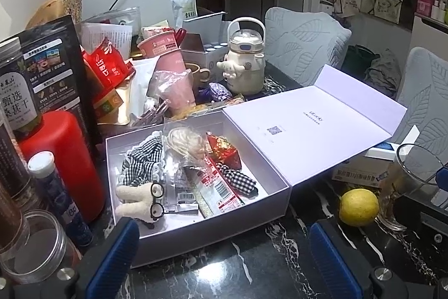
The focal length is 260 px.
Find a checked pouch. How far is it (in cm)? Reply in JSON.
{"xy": [240, 180], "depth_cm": 38.1}
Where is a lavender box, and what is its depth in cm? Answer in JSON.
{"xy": [202, 241], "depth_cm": 30.8}
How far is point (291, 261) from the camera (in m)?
0.30
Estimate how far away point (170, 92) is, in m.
0.45
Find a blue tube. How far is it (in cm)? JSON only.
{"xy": [60, 199], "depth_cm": 25.3}
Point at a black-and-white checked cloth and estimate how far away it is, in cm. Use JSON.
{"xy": [141, 161], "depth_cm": 35.4}
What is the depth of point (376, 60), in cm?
180.5
